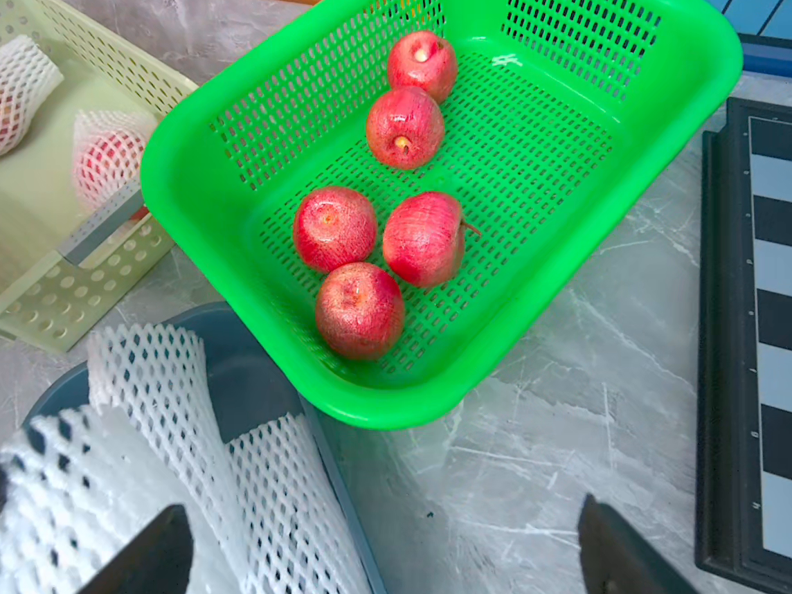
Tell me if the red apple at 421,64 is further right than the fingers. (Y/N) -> Y
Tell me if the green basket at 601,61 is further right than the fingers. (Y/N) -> Y
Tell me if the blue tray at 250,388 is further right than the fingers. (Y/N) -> N
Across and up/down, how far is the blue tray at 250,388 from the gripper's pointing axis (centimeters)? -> Shift 9.9 cm left and 13.3 cm down.
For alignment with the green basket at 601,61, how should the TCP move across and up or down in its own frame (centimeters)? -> Move 18.2 cm right and 5.4 cm up.
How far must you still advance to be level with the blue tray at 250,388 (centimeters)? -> Around 19.7 cm to go.
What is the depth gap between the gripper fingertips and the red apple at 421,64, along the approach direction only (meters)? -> 0.352 m in the pointing direction.
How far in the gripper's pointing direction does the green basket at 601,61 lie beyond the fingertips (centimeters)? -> Still 36.9 cm.
